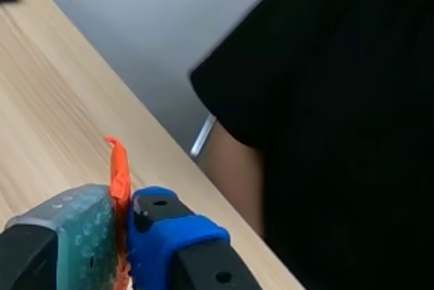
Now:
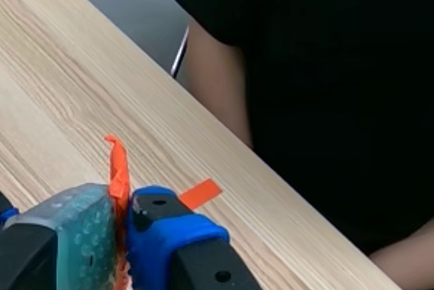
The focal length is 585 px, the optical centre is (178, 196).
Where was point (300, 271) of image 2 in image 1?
out of view
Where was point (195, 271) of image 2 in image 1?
on the gripper
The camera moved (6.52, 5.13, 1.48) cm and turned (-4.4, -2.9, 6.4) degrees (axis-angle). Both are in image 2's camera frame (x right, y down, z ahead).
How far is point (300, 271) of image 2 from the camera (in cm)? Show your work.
Match in image 1: out of view, so can't triangulate
Estimated depth ≈ 52.4 cm
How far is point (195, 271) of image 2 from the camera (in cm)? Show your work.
Match in image 1: it moves with the camera, so can't triangulate
Estimated depth ≈ 9.0 cm
